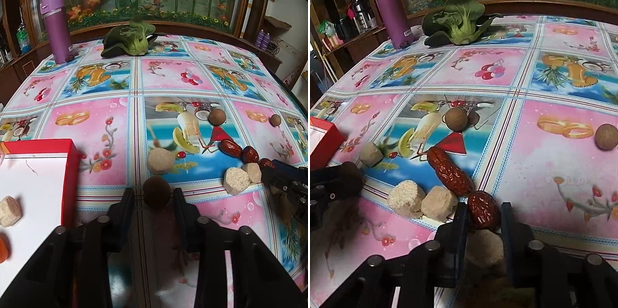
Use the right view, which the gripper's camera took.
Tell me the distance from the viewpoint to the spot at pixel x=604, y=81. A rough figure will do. About 18 centimetres.
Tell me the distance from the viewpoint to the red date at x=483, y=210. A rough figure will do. About 11 centimetres.
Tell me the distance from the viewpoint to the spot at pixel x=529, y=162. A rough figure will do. About 14 centimetres.
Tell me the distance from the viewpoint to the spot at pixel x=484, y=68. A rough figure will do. About 25 centimetres.
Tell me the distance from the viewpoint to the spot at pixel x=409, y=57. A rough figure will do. About 35 centimetres.
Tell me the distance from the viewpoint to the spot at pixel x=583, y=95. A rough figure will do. About 17 centimetres.
